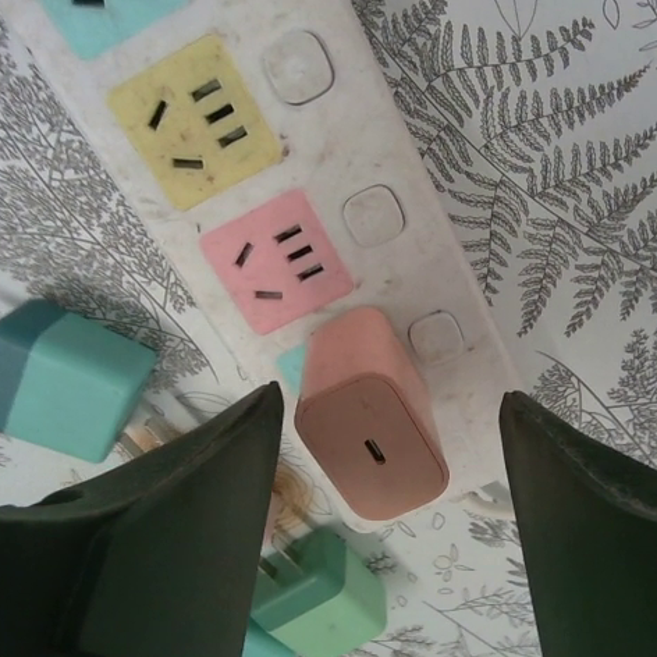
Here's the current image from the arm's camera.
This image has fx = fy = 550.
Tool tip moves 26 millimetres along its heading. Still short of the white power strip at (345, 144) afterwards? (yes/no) Yes
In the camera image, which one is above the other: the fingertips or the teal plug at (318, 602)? The fingertips
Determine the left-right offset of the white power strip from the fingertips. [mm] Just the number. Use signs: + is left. 12
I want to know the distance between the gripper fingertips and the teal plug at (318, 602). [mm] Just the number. 113
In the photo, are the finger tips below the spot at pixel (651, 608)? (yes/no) No
